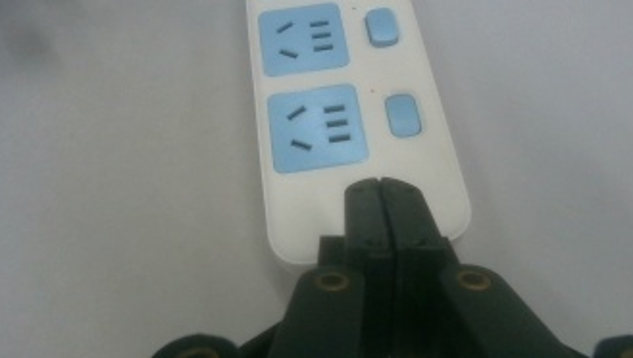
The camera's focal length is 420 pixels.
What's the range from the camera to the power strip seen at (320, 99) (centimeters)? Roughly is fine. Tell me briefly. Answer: From the lens, the power strip seen at (320, 99) is about 16 centimeters away.
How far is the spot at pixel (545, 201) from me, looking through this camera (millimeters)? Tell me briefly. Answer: The spot at pixel (545, 201) is at a depth of 169 millimeters.
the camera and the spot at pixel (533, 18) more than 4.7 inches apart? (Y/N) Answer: Y
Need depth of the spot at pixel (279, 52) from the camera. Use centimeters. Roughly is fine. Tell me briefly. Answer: Measured from the camera, the spot at pixel (279, 52) is 17 centimeters away.
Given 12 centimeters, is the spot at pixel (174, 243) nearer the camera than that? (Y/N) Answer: N
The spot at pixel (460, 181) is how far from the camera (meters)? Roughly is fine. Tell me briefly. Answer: From the lens, the spot at pixel (460, 181) is about 0.14 meters away.
